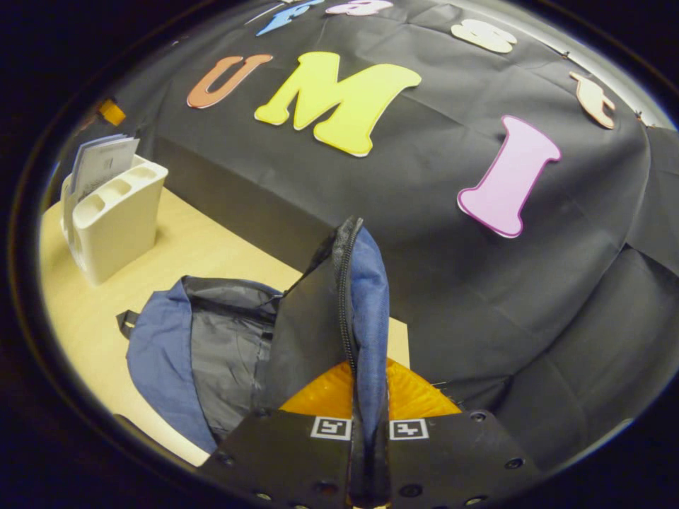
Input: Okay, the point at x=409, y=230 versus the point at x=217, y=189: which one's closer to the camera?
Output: The point at x=409, y=230.
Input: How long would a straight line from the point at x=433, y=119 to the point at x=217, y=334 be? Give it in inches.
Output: Roughly 24.2 in.
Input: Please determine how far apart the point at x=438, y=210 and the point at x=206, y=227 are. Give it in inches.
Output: Roughly 24.4 in.
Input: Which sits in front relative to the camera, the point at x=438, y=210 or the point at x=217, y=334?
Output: The point at x=217, y=334.
